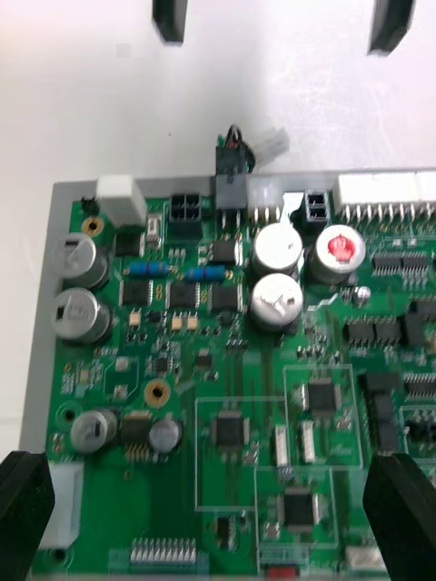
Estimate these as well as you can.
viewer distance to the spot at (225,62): 36.8 centimetres
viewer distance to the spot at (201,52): 37.4 centimetres
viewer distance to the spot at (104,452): 12.5 centimetres
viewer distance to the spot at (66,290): 12.7 centimetres
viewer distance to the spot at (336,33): 37.5 centimetres
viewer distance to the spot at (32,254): 31.6 centimetres
